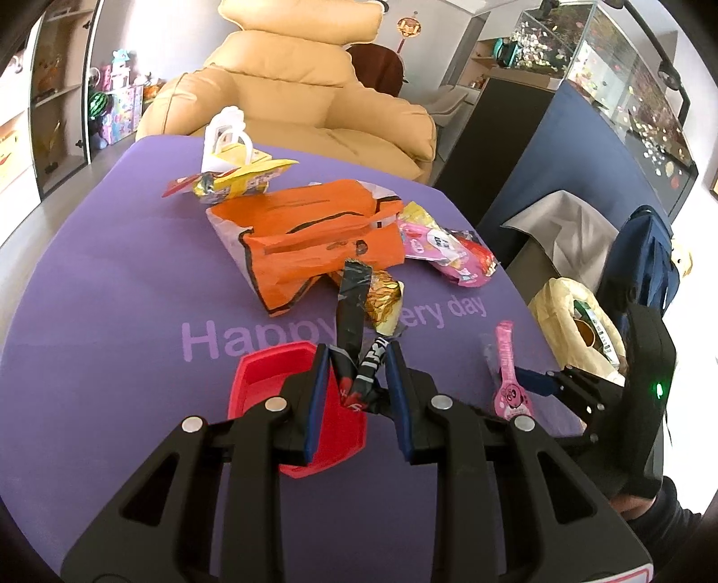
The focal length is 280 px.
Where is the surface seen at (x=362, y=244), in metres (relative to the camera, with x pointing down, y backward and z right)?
(-0.027, -0.178, 0.004)

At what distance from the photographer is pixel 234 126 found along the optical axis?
0.229 meters

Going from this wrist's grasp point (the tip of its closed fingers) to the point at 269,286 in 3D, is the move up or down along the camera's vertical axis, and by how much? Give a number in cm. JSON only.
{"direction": "up", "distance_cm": 3.4}

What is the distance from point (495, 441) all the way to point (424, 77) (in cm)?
455.0

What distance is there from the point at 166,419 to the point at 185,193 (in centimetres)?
21.8

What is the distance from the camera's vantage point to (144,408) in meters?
0.106

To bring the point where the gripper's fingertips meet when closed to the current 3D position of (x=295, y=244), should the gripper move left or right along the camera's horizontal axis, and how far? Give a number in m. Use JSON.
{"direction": "left", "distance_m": 0.036}

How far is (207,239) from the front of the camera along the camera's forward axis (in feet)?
0.669

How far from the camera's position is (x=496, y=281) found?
1.107 ft

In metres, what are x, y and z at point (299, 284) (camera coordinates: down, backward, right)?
(-0.001, -0.168, -0.035)

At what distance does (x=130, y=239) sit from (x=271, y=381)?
0.558 feet

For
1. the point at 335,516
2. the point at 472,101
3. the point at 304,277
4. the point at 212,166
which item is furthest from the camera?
the point at 472,101

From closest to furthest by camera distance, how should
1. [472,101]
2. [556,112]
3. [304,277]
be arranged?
1. [304,277]
2. [556,112]
3. [472,101]

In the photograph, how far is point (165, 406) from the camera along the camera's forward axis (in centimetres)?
11.3

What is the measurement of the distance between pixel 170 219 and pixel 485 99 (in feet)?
3.387

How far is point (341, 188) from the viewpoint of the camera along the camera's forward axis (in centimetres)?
23.6

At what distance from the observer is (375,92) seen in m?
0.711

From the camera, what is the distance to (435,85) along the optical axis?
127.58 inches

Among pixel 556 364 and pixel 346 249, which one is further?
pixel 556 364

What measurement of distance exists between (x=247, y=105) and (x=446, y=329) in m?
0.861

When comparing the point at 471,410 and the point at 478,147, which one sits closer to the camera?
the point at 471,410

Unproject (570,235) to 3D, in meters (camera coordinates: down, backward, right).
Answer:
(-0.121, -0.507, 0.514)

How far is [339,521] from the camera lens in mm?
107

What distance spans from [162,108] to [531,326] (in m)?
0.705

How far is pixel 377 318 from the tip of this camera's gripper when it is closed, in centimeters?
6.9

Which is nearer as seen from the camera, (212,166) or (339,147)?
(212,166)

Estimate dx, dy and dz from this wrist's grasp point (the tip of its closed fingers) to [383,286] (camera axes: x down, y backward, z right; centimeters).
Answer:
(-3.4, -6.8, 2.0)
